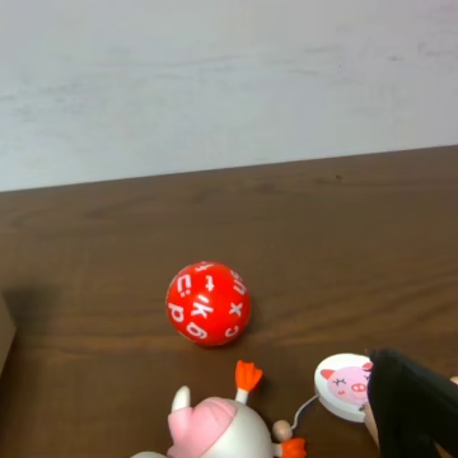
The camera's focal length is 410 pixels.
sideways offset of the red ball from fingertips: right 2.5 cm
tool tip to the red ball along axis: 16.7 cm
